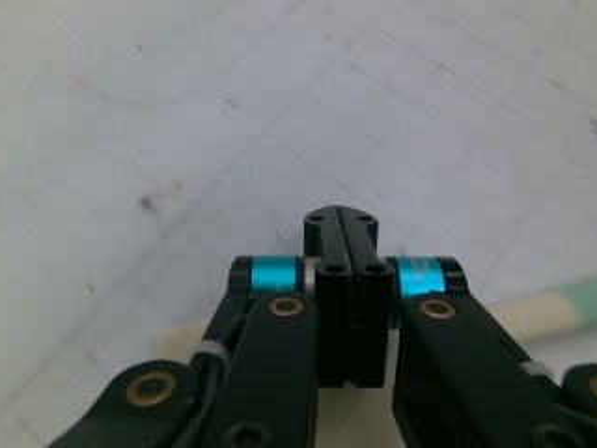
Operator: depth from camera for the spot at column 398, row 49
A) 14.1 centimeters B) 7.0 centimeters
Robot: A)
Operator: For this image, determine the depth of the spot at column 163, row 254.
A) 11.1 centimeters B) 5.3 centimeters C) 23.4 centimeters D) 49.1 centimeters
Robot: A)
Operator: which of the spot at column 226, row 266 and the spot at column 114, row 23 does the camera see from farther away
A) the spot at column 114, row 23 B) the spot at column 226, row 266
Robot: A)
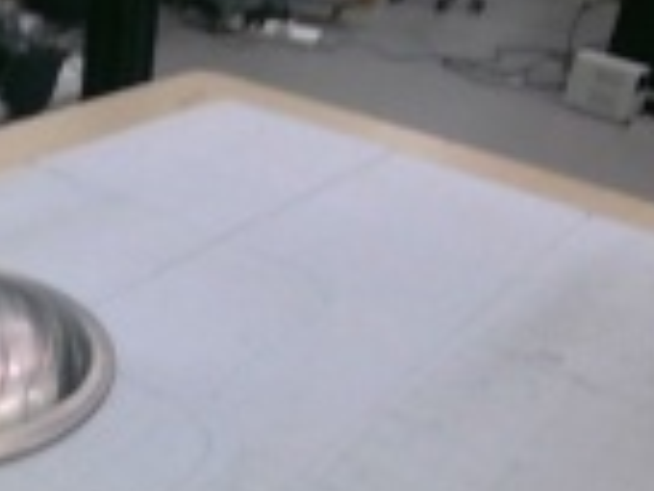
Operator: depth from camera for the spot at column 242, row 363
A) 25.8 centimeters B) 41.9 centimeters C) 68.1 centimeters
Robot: B)
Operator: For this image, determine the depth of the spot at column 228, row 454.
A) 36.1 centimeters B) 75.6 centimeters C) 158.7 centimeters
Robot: A)
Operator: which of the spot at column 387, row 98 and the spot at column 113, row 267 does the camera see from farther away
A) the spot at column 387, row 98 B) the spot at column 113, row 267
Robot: A)
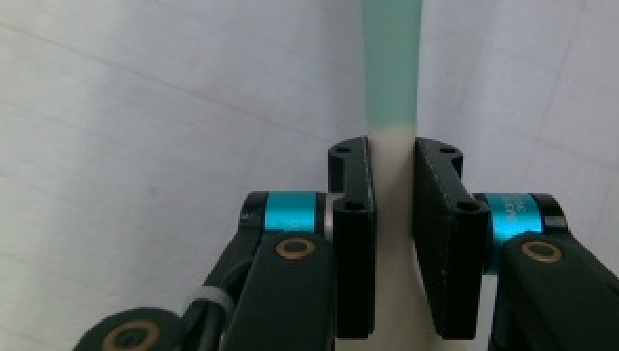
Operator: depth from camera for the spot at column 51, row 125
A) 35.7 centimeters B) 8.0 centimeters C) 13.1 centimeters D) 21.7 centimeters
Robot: C)
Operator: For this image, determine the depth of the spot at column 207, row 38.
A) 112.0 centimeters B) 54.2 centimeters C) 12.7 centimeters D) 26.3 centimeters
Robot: C)
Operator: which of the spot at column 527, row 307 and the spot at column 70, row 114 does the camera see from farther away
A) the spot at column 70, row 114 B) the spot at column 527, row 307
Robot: A)
